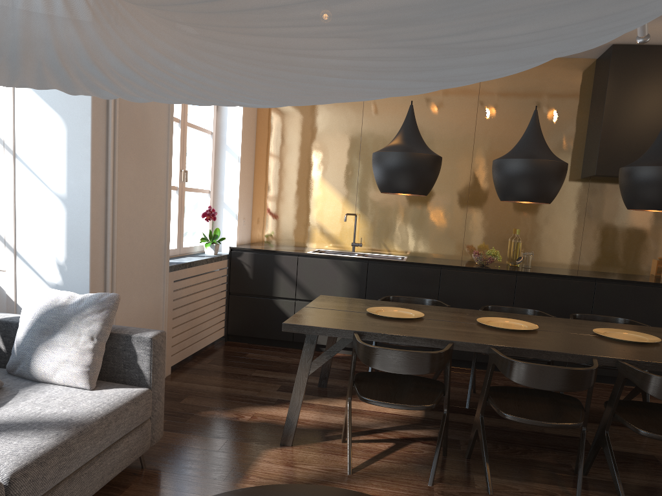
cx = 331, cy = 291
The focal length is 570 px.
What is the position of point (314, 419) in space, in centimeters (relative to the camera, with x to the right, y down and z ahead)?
(-10, 80, 354)

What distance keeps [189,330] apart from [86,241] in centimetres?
154

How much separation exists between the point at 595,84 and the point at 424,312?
2961 mm

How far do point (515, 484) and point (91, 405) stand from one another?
2034 mm

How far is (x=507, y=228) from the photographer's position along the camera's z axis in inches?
214

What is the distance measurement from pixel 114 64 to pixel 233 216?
15.6ft

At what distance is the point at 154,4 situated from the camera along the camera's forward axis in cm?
45

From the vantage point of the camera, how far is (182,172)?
15.2 ft

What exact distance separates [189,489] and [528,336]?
1.92 m

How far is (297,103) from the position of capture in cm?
88

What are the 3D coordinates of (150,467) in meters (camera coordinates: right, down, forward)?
(-0.87, 0.86, 2.76)

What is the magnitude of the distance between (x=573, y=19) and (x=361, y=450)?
2.87m

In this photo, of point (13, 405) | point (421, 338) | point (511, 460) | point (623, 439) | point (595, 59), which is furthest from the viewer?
point (595, 59)

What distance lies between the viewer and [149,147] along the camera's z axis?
3616 millimetres

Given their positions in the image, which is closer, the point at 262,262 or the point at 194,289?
the point at 194,289

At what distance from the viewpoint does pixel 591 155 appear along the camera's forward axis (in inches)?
196

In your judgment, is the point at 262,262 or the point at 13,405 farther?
the point at 262,262

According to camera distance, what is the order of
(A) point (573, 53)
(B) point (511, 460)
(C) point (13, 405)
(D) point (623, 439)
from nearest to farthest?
(A) point (573, 53) < (C) point (13, 405) < (B) point (511, 460) < (D) point (623, 439)

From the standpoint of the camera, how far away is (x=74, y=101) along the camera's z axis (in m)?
3.00

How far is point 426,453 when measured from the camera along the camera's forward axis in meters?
3.16

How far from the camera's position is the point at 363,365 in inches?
190

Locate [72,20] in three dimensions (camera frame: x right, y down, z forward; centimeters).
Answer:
(-29, -31, 64)

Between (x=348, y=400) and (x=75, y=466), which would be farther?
(x=348, y=400)
